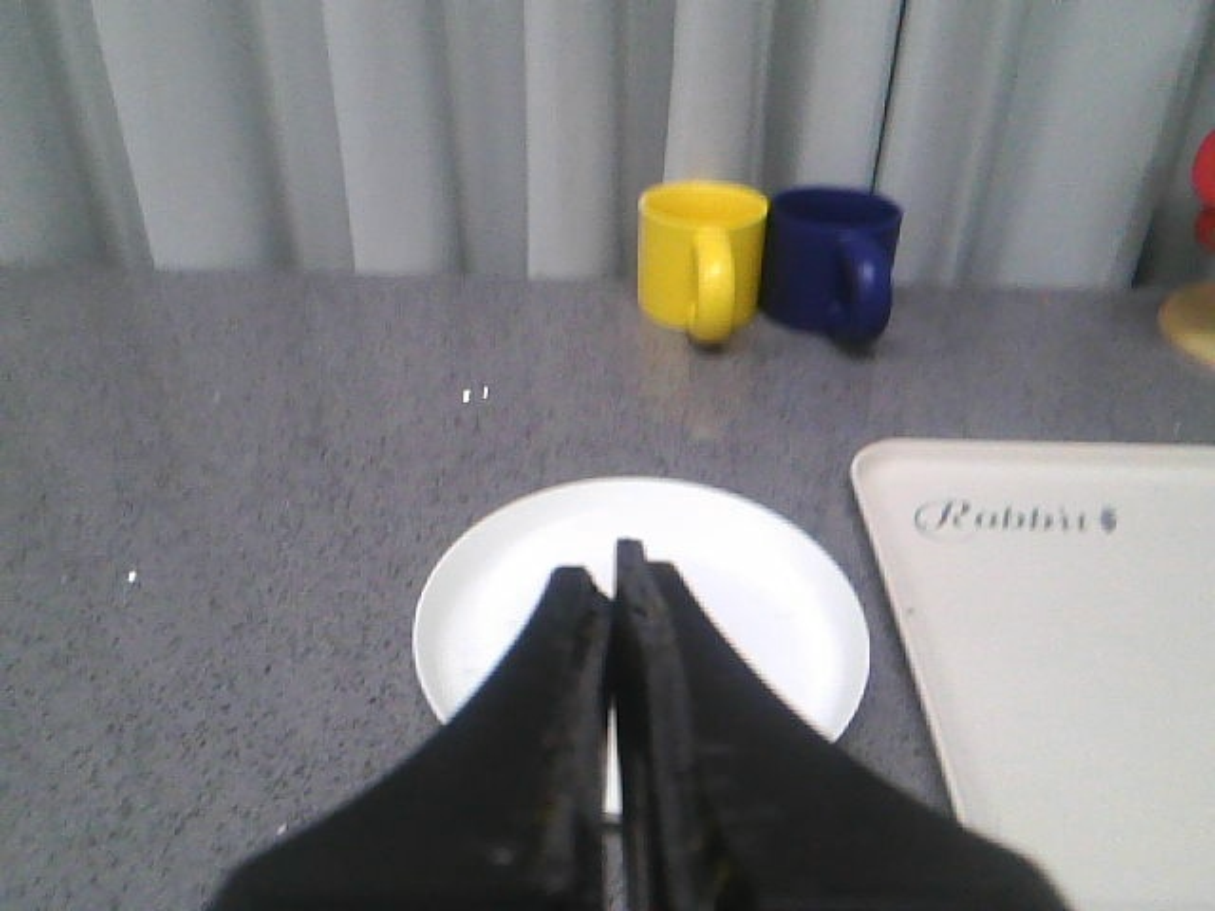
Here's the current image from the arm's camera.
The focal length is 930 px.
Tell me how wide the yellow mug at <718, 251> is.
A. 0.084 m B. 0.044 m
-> A
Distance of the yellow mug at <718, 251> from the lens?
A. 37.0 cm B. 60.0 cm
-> B
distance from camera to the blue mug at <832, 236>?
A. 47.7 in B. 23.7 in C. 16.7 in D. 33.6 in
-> B
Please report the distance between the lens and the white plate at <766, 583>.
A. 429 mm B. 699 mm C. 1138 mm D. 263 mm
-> A
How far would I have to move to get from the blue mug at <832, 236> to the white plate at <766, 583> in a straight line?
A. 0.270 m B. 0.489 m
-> A
